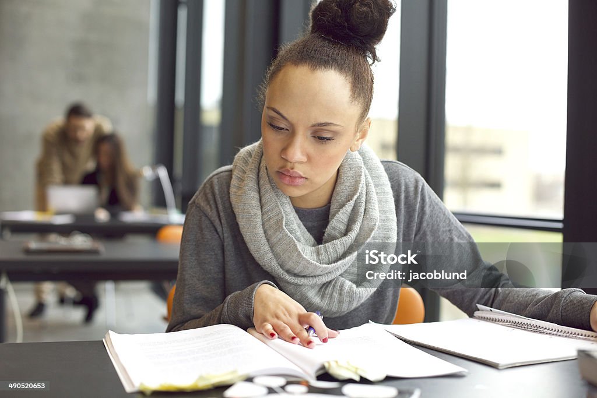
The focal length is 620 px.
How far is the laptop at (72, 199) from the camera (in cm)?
452.0
